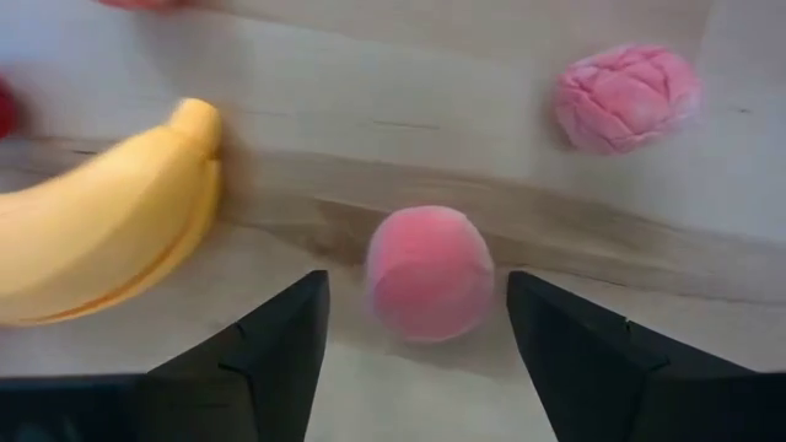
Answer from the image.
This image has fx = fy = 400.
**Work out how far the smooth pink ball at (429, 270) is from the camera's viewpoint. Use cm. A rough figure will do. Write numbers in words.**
nine centimetres

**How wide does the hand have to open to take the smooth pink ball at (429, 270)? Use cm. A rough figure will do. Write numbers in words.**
three centimetres

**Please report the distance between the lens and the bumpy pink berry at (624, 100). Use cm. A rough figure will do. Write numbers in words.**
eight centimetres

